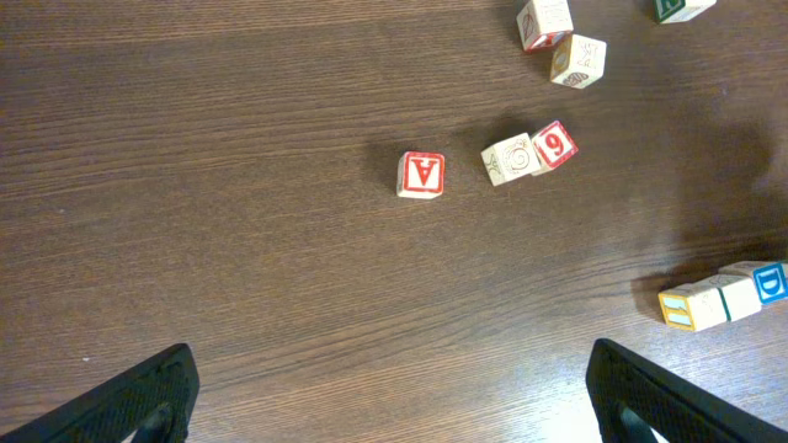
Which way is the red-edged block at column 422, row 165, left or right of the gripper jaws? Tell me briefly. -> Right, as far as I can tell.
Estimate the camera's range to the red-edged block at column 422, row 165. Tell me briefly. -> 12 inches.
